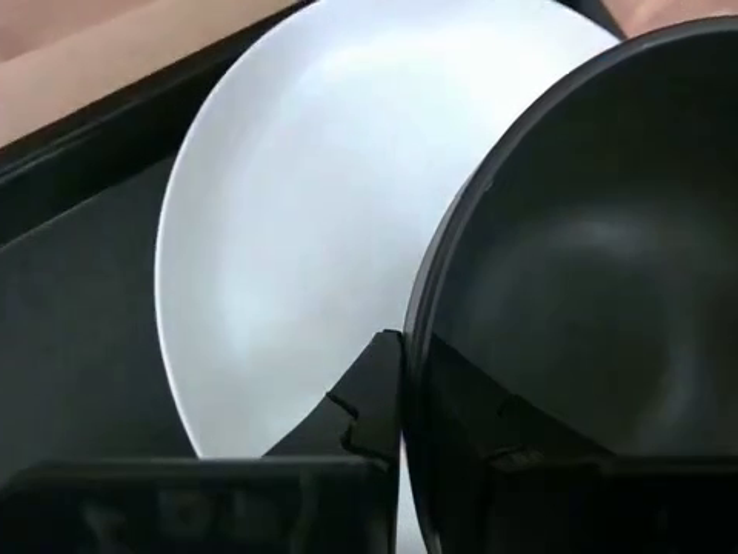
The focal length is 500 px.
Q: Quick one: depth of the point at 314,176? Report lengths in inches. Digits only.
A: 9
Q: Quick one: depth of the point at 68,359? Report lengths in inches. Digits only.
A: 7
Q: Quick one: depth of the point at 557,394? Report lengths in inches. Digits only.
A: 6
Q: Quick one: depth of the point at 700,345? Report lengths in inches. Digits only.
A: 6
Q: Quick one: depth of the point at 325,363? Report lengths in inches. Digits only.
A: 8
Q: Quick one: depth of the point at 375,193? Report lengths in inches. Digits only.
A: 9
